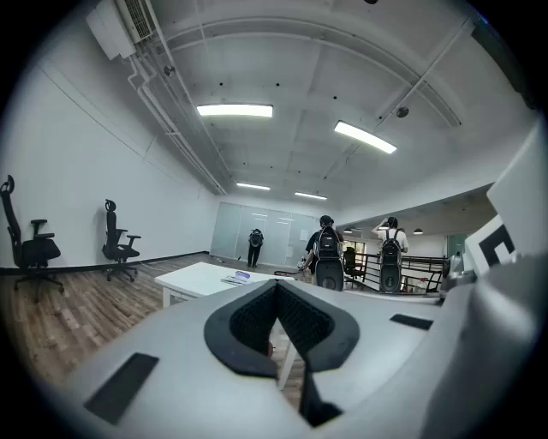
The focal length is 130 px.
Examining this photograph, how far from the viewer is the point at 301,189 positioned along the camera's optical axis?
18.148ft

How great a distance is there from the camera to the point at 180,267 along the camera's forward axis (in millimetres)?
2552

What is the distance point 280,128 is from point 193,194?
314.9 cm

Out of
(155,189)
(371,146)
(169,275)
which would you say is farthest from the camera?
(371,146)

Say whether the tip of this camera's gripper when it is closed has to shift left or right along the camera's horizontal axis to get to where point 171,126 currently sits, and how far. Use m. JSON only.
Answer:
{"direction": "left", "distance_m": 1.832}

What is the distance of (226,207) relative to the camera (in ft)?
17.15

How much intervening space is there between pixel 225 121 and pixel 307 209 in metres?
4.38

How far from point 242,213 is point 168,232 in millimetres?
2925

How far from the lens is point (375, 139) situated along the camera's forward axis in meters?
1.50

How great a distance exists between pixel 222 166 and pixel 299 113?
3.22 metres

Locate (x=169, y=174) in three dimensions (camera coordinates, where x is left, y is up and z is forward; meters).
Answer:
(2.469, 1.037, 2.492)

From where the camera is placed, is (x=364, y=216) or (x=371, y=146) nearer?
(x=371, y=146)

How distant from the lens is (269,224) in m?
5.24

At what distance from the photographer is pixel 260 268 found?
4.15 m

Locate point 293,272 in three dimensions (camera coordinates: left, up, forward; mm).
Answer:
(-661, -1890, 4307)

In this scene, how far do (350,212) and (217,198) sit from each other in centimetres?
540.1

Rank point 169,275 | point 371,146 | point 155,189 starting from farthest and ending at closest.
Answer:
1. point 371,146
2. point 155,189
3. point 169,275

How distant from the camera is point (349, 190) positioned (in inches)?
182.53

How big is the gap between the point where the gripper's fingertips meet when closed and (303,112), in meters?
3.16

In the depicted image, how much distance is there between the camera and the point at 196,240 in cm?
406.8

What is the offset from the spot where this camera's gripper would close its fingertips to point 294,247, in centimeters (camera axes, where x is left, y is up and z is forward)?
(-83.0, -113.1, 503.6)

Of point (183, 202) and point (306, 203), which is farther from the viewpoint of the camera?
point (306, 203)

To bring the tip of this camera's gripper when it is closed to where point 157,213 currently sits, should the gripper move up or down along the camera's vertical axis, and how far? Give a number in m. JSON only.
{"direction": "up", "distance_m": 0.149}

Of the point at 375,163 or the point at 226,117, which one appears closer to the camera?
the point at 226,117

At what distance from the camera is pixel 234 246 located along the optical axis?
4929mm

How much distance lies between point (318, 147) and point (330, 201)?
304.8 centimetres

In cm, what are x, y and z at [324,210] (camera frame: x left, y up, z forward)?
(-220.7, 34.5, 552.6)
